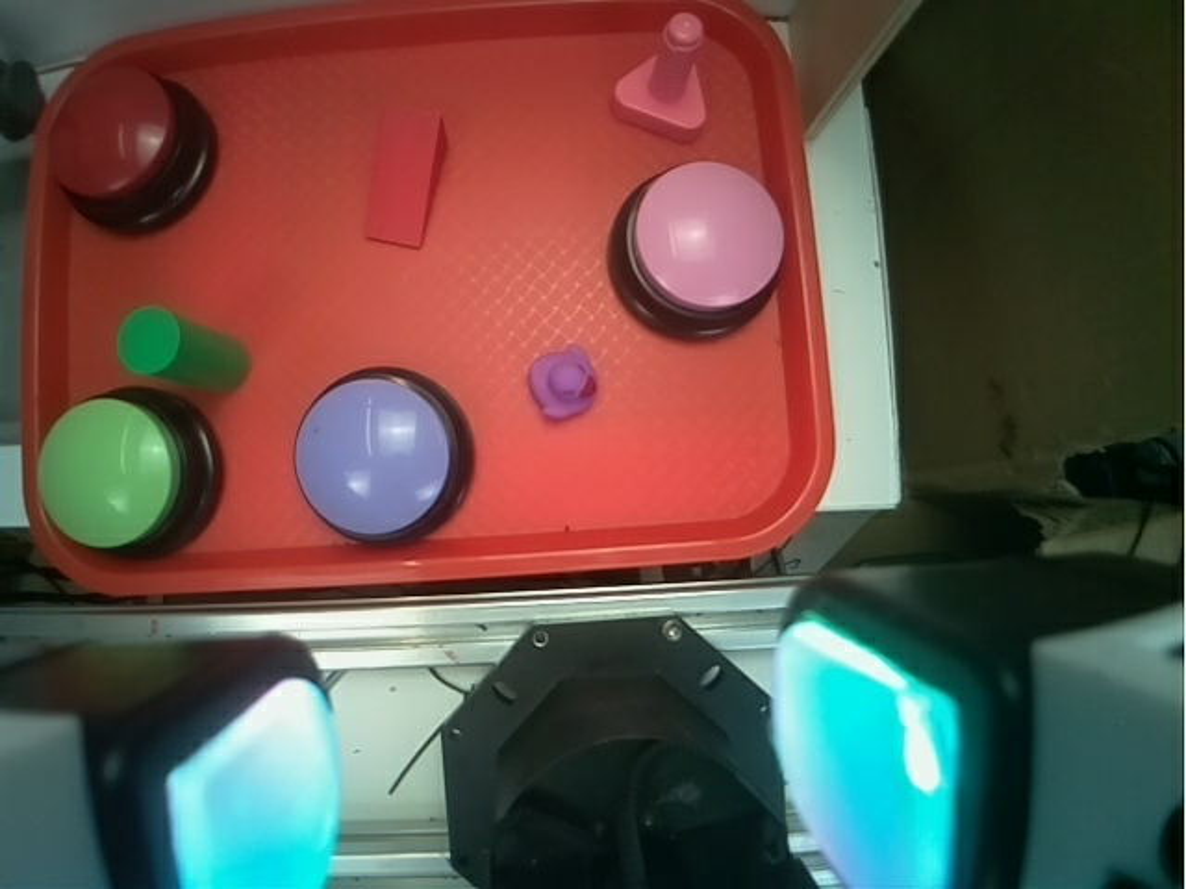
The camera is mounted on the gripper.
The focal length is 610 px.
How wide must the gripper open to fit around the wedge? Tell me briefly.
The wedge is approximately 1.3 inches in width.
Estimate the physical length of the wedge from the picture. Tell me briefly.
The longest visible dimension of the wedge is 2.8 inches.
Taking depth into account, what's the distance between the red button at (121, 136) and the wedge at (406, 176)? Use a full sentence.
From the red button to the wedge it is 5.6 inches.
